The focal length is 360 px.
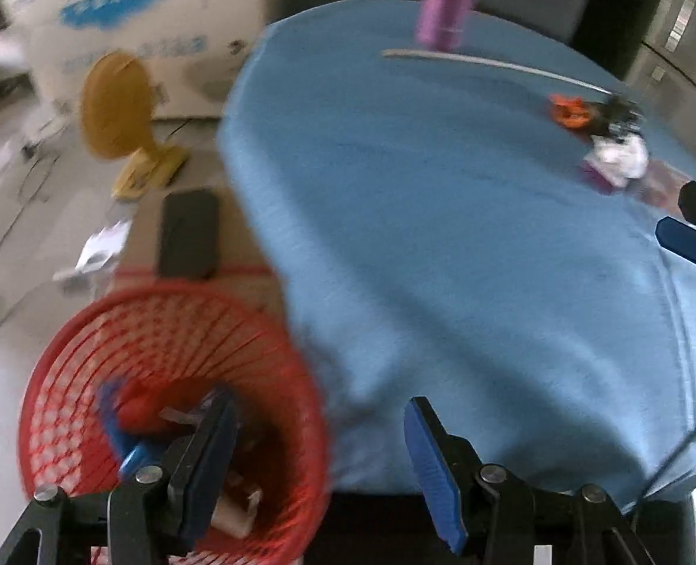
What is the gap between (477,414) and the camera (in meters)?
0.176

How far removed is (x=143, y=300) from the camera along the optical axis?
243 millimetres

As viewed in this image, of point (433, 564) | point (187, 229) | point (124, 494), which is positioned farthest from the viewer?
point (187, 229)

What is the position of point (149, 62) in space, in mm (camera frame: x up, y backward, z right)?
(749, -904, -628)

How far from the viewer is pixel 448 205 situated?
0.773ft

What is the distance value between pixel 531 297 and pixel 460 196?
0.085 meters

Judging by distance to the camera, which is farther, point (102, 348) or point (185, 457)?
point (102, 348)

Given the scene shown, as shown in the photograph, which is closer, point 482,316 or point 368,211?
point 482,316

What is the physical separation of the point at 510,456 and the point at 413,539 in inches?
3.69

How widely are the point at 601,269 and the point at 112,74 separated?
3.508 feet

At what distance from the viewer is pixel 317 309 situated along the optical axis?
0.226m

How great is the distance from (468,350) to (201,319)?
0.190 meters

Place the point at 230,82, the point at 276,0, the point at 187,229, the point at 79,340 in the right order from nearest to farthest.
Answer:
1. the point at 79,340
2. the point at 187,229
3. the point at 276,0
4. the point at 230,82

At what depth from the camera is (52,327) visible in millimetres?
740

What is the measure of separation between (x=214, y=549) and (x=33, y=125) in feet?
6.988

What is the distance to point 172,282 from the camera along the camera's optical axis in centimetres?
24.2

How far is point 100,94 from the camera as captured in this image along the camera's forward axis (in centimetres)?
68.2

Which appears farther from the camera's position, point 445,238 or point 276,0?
point 276,0

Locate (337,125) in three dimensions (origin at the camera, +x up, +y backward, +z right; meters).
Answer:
(0.125, -0.269, -0.007)

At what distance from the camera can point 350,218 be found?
219mm

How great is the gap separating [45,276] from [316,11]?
101.7 centimetres

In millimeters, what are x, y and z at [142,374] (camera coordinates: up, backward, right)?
(-80, -278, -183)

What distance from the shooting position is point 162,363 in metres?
0.285
